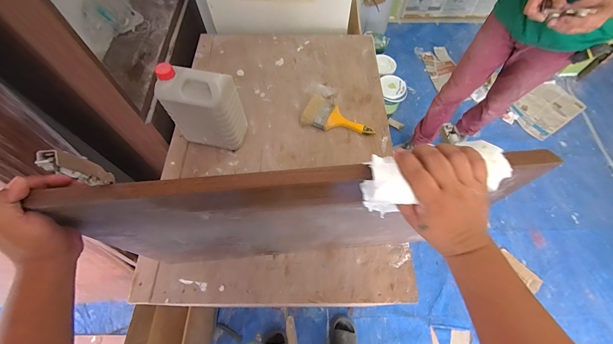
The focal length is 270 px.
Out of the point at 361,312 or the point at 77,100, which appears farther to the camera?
the point at 361,312

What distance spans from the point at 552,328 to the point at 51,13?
36.70 inches

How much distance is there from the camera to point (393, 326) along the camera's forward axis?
48.76 inches

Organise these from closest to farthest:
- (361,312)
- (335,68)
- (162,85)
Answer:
(162,85), (335,68), (361,312)

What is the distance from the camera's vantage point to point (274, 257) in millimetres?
656

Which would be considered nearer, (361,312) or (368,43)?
(368,43)

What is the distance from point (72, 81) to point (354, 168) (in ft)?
2.588

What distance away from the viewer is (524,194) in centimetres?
151.0

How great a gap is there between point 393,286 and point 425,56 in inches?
78.29

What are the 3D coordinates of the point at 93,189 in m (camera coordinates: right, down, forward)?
(-0.247, 0.021, 0.313)

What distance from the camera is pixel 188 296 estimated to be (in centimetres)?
62.1

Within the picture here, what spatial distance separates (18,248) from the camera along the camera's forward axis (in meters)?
0.303

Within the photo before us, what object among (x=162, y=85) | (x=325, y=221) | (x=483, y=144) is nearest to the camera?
(x=483, y=144)

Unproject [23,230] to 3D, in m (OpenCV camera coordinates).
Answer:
(-0.316, 0.066, 0.301)

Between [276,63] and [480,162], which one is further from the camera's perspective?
[276,63]

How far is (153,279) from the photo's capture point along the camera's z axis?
0.635m

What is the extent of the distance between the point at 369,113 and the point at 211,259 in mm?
624

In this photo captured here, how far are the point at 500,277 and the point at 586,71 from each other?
2.634 meters

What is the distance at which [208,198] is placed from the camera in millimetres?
336

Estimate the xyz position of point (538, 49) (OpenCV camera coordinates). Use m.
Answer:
(0.826, -0.436, 0.963)

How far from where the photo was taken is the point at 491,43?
1048mm

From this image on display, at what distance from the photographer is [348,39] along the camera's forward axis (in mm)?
1021

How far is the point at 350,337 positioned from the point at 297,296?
0.739 m
